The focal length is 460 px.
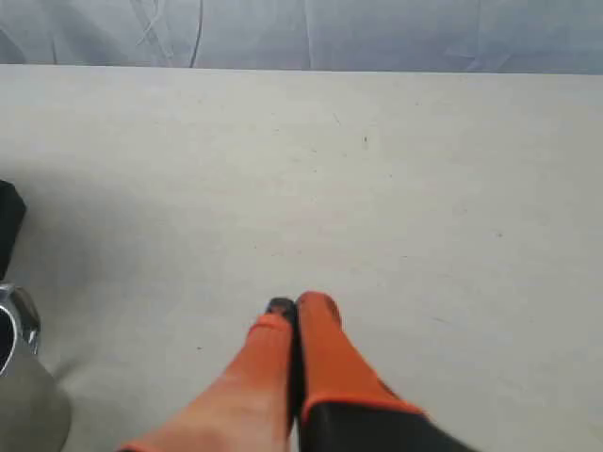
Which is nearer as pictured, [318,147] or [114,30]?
[318,147]

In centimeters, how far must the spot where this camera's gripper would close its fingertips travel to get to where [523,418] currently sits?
20.2

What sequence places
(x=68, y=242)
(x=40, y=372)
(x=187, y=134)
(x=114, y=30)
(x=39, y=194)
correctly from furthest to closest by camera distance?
(x=114, y=30) > (x=187, y=134) > (x=39, y=194) > (x=68, y=242) > (x=40, y=372)

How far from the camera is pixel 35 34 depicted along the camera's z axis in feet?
2.958

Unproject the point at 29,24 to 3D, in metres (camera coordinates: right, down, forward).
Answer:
(-0.515, -0.347, 0.892)

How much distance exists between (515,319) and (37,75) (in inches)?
30.60

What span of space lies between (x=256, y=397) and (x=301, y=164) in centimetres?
41.1

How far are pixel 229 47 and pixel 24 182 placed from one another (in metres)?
0.392

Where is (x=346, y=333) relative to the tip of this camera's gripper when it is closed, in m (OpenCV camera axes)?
(0.031, 0.053, 0.191)

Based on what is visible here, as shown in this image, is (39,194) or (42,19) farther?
(42,19)

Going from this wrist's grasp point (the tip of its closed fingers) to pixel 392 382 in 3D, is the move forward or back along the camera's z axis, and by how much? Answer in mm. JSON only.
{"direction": "forward", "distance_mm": 161}

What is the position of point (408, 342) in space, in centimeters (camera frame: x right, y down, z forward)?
(7.0, 8.8, 30.1)

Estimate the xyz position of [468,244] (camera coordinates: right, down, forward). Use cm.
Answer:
(13.1, 2.9, 36.4)

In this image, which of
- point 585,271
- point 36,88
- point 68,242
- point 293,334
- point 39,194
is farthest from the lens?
point 36,88

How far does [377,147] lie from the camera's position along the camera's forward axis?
0.487 meters

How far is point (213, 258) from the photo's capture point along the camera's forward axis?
1.249 feet

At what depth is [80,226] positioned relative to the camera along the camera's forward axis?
43.1 centimetres

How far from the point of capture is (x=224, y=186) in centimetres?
45.9

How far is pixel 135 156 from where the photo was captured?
0.522 meters

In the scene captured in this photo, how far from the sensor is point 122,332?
33.1 cm

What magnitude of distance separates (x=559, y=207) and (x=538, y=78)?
10.05 inches

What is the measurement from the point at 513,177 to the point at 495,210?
0.054 m

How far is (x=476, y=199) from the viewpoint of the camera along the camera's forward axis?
1.334 feet

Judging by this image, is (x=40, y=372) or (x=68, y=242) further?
(x=68, y=242)

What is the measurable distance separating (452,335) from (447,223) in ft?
0.365

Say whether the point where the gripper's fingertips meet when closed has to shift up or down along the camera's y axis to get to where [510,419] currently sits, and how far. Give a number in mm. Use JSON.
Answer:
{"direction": "down", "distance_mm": 85}

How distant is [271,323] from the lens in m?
0.097
